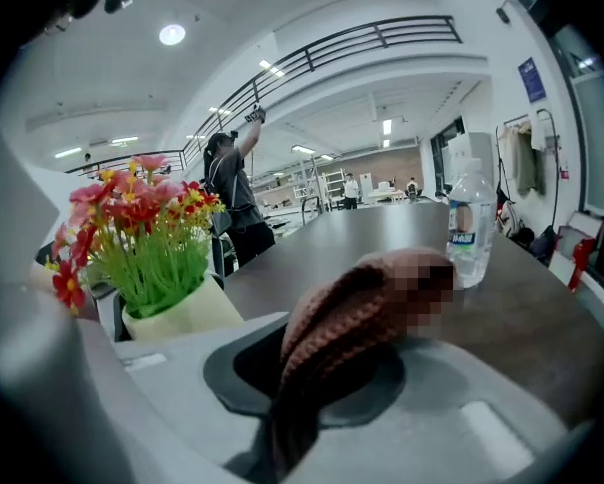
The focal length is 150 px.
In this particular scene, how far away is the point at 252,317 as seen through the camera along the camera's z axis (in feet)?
0.789

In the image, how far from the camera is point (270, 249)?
565 millimetres

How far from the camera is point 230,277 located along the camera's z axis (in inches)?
16.19

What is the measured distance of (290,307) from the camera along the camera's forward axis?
0.248 meters

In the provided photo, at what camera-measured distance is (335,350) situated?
2.26 inches
